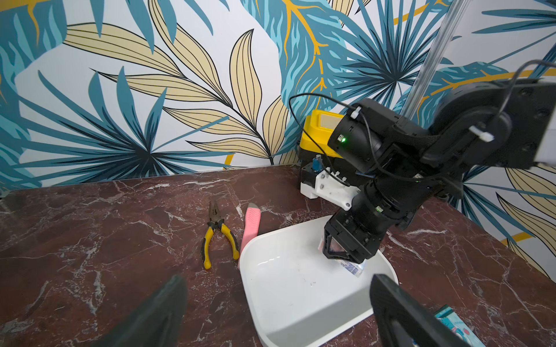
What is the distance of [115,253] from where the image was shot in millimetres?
350

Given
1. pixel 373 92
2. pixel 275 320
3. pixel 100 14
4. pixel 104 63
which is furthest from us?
pixel 373 92

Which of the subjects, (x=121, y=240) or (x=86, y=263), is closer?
(x=86, y=263)

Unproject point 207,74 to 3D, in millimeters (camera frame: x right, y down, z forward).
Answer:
(-169, -220, 467)

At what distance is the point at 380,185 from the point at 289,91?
0.42m

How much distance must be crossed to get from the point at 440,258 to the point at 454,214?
0.715 ft

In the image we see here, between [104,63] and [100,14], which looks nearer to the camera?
[100,14]

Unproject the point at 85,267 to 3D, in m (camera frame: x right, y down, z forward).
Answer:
(-0.321, 0.149, 0.325)

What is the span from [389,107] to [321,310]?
27.98 inches

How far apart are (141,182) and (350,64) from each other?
0.67 m

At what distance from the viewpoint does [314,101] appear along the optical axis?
61.4cm

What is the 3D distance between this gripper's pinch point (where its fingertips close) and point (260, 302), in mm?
269

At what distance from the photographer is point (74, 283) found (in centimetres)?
30.5

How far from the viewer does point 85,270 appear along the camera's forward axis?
32.1 cm

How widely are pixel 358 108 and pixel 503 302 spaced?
0.50 m

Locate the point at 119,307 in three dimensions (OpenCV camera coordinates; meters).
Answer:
(-0.236, 0.188, 0.289)

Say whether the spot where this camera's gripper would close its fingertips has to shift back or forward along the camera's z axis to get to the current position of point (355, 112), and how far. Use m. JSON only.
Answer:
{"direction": "forward", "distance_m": 0.129}

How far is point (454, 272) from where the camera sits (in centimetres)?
42.3

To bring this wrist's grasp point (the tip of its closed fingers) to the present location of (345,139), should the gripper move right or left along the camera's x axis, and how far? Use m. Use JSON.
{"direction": "right", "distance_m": 0.081}

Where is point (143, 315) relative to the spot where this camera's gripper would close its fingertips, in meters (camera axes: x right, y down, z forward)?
(-0.047, -0.004, -0.028)

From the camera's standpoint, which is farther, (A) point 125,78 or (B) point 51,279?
(A) point 125,78

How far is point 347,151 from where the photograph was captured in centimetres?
23.7

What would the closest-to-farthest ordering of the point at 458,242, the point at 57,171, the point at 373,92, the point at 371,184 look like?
the point at 371,184, the point at 57,171, the point at 458,242, the point at 373,92

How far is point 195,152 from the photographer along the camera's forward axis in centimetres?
55.6

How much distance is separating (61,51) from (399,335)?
0.59 metres

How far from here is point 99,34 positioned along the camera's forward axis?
36.5 cm

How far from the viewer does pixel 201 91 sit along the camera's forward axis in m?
0.48
